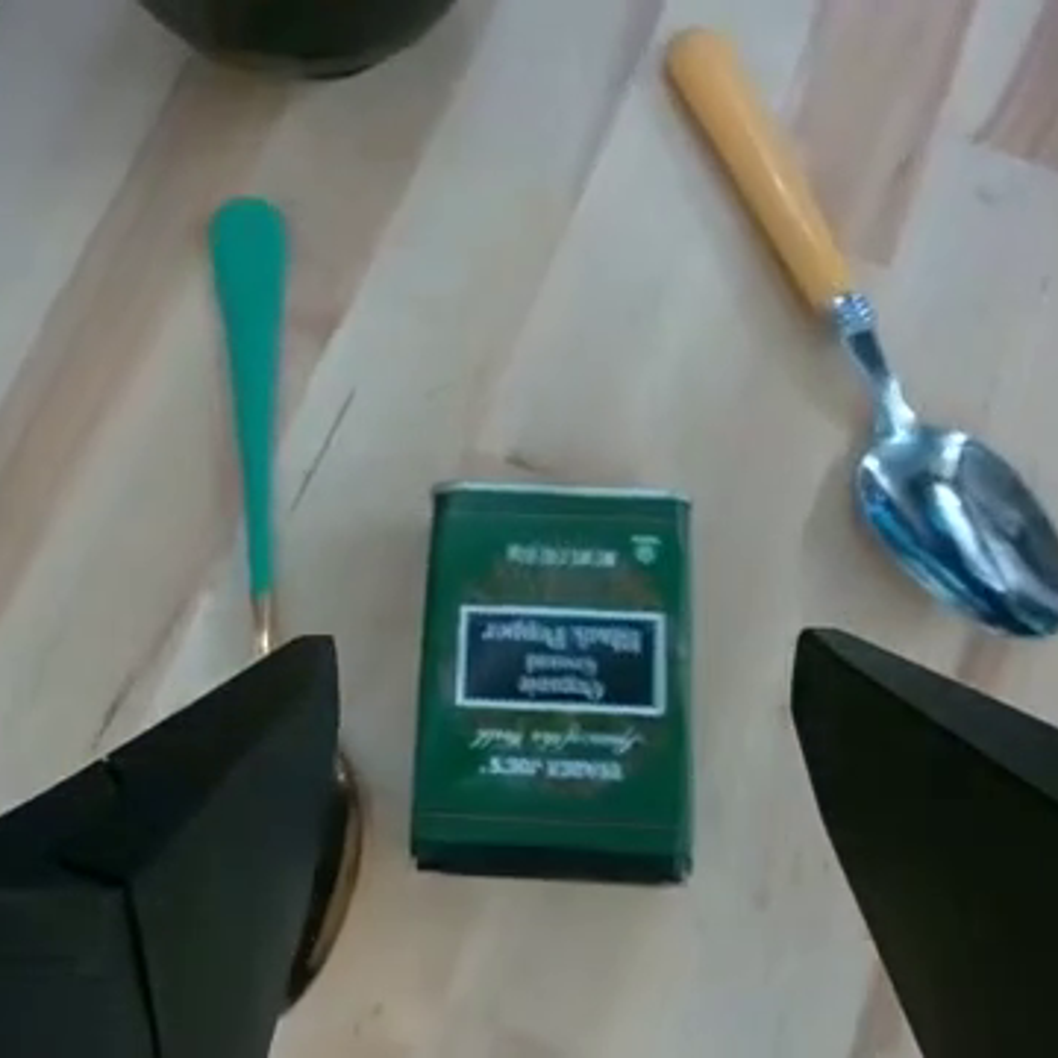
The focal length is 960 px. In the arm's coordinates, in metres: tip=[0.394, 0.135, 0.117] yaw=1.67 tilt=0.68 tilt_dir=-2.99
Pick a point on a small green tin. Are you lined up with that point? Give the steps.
Small green tin: pixel (559, 683)
Spot straight below the gripper: (569, 757)
Gap right in the image: about -0.001 m
Gap up in the image: about 0.015 m
Image right, in the arm's axes = (cos(yaw), sin(yaw)) = (cos(1.67), sin(1.67)) = (-0.099, 0.995)
Image up, in the arm's axes = (-sin(yaw), cos(yaw)) = (-0.995, -0.099)
Move = gap right * image right + gap up * image up = -0.001 * (-0.099, 0.995) + 0.015 * (-0.995, -0.099) = (-0.015, -0.002) m
Goal = tip + move = (0.394, 0.135) + (-0.015, -0.002) = (0.379, 0.133) m
Length of the move = sqrt((-0.015)^2 + (-0.002)^2) = 0.015 m
Lined up (within 0.02 m)? 0.015 < 0.02, so yes
